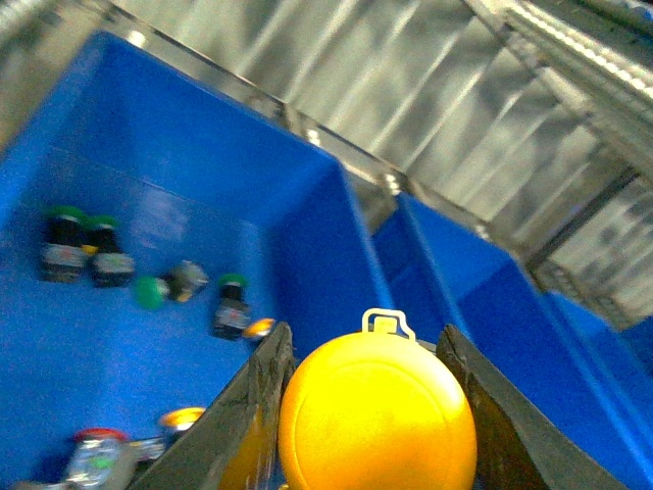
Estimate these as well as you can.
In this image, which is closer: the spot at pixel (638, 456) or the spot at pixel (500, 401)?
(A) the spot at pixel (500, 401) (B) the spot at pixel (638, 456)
(A) the spot at pixel (500, 401)
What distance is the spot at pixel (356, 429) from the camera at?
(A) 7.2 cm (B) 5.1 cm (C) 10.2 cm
(A) 7.2 cm
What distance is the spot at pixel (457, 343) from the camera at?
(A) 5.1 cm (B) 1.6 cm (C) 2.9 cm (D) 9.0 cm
(D) 9.0 cm
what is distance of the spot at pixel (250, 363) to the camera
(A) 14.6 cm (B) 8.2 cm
(B) 8.2 cm
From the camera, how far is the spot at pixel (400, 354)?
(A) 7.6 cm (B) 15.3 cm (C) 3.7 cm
(A) 7.6 cm
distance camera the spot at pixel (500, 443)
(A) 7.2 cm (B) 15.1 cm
(A) 7.2 cm
